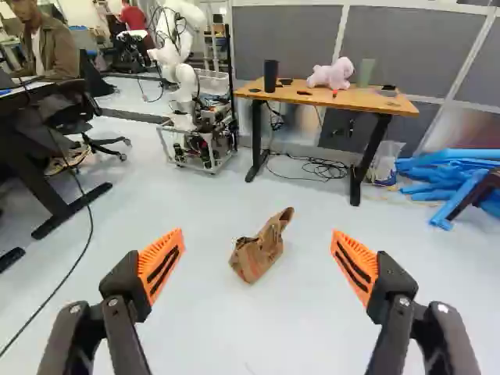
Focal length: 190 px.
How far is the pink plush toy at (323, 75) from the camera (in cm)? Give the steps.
Actual span ≈ 29.5 cm
Opposite edges: (307, 78), (353, 71)
Apparent span = √((353 - 307)² + (78 - 71)²) = 47 px
Depth = focal length × actual span / apparent span = 190 × 29.5 / 47 = 119.3 cm
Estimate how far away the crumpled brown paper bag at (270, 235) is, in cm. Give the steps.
Actual span ≈ 42.1 cm
Opposite edges: (235, 271), (293, 213)
Apparent span = √((293 - 235)² + (271 - 213)²) = 82 px
Depth = focal length × actual span / apparent span = 190 × 42.1 / 82 = 97.5 cm
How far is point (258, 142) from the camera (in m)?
1.516
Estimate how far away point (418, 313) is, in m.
0.103
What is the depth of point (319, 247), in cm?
113.4
